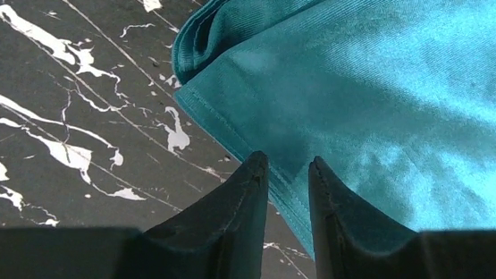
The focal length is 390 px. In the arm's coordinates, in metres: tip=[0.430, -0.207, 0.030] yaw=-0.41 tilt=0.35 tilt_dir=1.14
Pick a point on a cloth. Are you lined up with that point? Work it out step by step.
Cloth: at (440, 50)
Spot straight below the gripper: (286, 141)
Offset right in the image ≈ 0.055 m
Offset up in the image ≈ 0.040 m
Image right, in the arm's axes = (cos(yaw), sin(yaw)) = (cos(-0.41), sin(-0.41)) = (0.917, -0.399)
Image up, in the arm's axes = (-sin(yaw), cos(yaw)) = (0.399, 0.917)
Move = offset right × image right + offset up × image up = 0.055 × (0.917, -0.399) + 0.040 × (0.399, 0.917) = (0.066, 0.015) m
Target = tip + move = (0.430, -0.207) + (0.066, 0.015) = (0.496, -0.192) m
Length of the move = √(0.066² + 0.015²) = 0.068 m
Lined up (within 0.02 m)? 0.068 ≥ 0.02, so no
